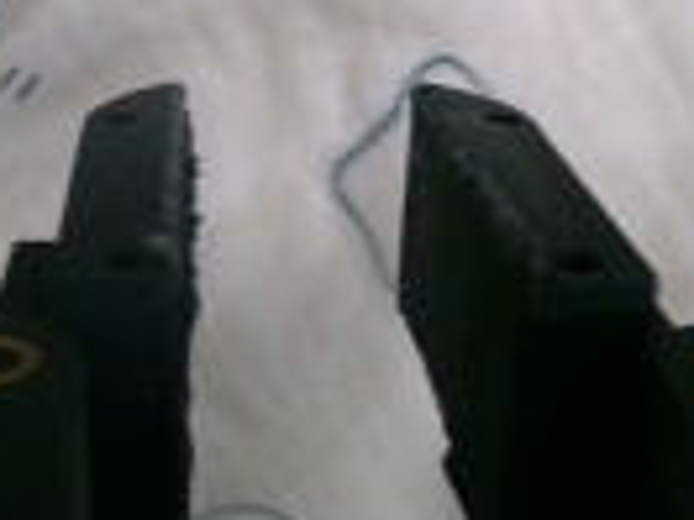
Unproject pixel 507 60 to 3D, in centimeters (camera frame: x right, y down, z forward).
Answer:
(2.0, -2.5, 14.6)

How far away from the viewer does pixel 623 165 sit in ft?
0.490

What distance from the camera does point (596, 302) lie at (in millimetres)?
77

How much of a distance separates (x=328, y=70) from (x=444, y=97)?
41mm

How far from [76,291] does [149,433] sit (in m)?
0.011

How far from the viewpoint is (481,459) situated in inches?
3.39

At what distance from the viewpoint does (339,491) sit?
0.151 m

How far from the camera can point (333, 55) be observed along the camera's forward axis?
14.4 centimetres

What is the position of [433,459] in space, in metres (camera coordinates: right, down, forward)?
(0.010, 0.025, 0.152)

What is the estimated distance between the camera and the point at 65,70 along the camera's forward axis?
13.9cm

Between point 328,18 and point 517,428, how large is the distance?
0.076 m

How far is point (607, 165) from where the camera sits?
14.9cm

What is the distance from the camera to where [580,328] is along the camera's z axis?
3.06 inches

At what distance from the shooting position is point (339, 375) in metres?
0.149

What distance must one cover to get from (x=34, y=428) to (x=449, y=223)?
41mm

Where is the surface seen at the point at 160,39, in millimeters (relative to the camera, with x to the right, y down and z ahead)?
(-24, -28, 141)
